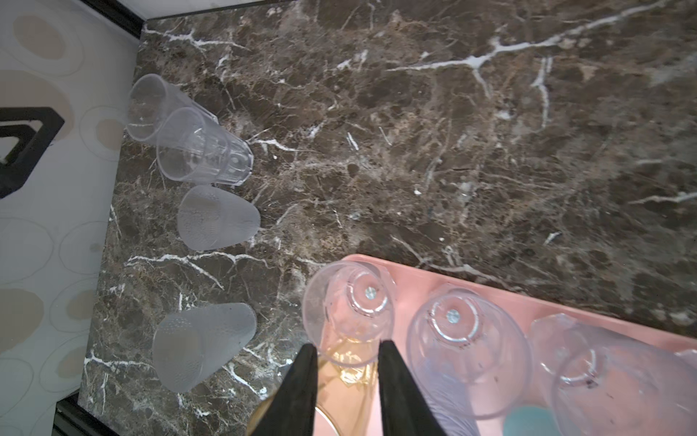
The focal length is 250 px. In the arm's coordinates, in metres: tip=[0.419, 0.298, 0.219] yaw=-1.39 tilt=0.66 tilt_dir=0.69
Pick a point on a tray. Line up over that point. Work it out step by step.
Tray: at (415, 280)
Going straight down, the gripper lands at: (406, 280)
Offset right in the image ≈ 0.009 m
Offset up in the image ≈ 0.001 m
Image right, in the arm's axes = (cos(yaw), sin(yaw)) = (cos(-1.39), sin(-1.39)) = (0.180, -0.984)
Image up, in the arm's axes = (-sin(yaw), cos(yaw)) = (0.984, 0.180)
Move = offset right × image right + offset up × image up = 0.009 × (0.180, -0.984) + 0.001 × (0.984, 0.180) = (0.003, -0.009) m
New position = tip + move = (0.419, 0.298) + (0.003, -0.009) = (0.422, 0.289) m
Length of the move = √(0.003² + (-0.009)²) = 0.009 m
Lined up before moving (within 0.02 m)? 0.009 < 0.02, so yes
